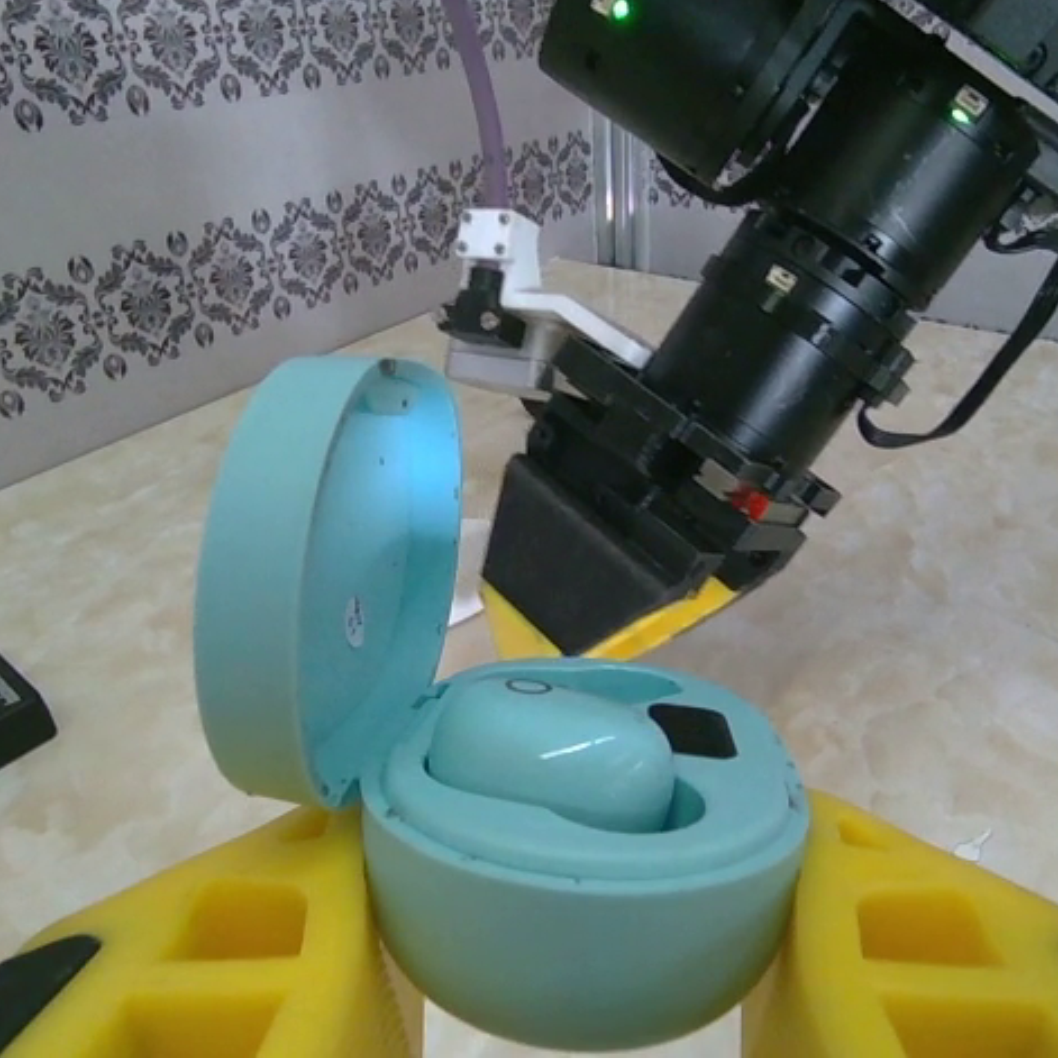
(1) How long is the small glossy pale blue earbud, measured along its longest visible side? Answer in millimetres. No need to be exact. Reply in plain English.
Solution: About 21 mm, I think.
